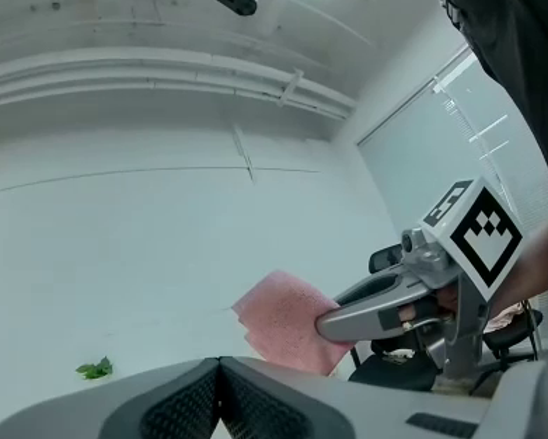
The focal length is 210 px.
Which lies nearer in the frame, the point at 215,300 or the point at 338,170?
the point at 215,300

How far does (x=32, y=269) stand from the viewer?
698mm

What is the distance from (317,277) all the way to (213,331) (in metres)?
0.910

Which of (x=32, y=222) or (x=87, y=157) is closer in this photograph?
(x=32, y=222)

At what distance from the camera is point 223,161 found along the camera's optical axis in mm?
1617

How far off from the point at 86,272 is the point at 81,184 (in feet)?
1.987

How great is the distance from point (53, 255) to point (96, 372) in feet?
2.461

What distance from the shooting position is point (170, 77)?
47.53 inches

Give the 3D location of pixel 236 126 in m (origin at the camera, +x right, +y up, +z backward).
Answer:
(-0.299, 0.821, -1.825)

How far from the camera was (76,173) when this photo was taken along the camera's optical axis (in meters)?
1.025

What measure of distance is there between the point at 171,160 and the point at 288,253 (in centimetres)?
109.4

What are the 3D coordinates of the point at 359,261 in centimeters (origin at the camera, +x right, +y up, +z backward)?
(80.5, -36.8, -198.4)

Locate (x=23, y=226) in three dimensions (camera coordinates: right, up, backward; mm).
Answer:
(-1514, 41, -736)

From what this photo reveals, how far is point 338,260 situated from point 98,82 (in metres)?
2.252

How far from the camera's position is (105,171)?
113.5 cm

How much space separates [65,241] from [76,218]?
169 mm

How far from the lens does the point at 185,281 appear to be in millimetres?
1160

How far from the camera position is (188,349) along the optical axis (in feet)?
3.351

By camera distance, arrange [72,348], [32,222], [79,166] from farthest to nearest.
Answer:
[79,166], [32,222], [72,348]

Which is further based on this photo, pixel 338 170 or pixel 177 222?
pixel 338 170

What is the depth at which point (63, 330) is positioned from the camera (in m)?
0.688

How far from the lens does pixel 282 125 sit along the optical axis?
212.5 centimetres

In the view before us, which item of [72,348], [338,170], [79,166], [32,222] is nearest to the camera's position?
[72,348]
